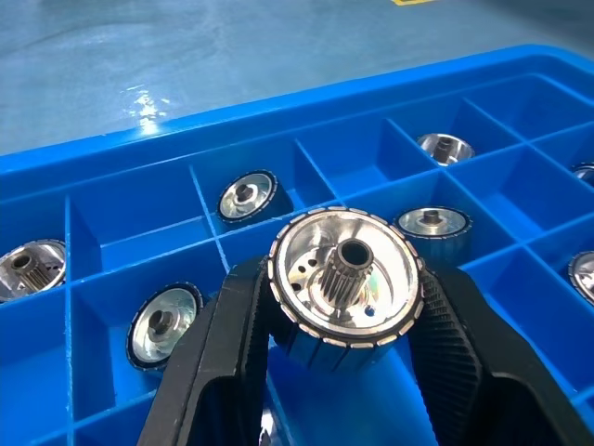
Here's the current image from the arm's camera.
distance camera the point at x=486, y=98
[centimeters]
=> 22.2 centimeters.
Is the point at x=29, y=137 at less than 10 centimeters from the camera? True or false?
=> False.
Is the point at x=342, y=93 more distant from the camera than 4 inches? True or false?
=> True.
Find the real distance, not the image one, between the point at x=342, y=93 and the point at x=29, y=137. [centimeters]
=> 22.8 centimeters.
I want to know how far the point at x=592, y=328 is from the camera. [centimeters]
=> 13.2 centimeters.
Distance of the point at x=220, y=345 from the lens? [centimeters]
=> 6.4 centimeters.
